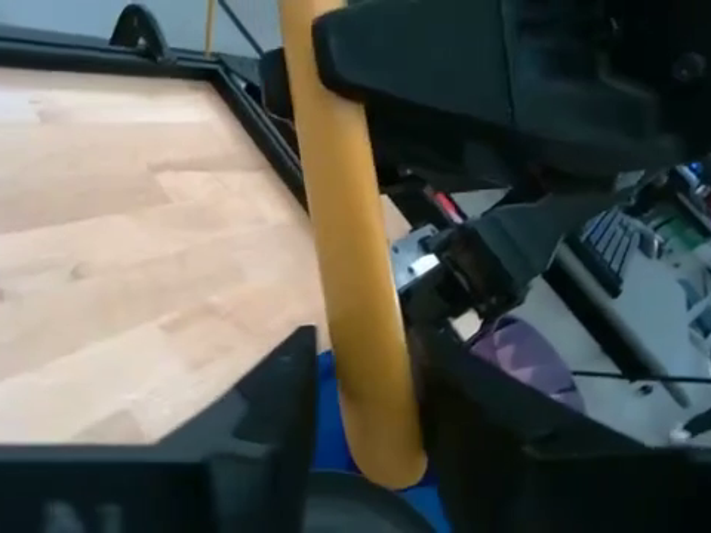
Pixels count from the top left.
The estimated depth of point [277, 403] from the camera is 2.7 inches.
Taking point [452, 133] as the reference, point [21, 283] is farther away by 7.6 inches.
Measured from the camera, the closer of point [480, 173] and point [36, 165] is point [480, 173].
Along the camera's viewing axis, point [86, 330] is 11.6 inches out.
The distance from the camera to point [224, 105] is 21.4 inches.
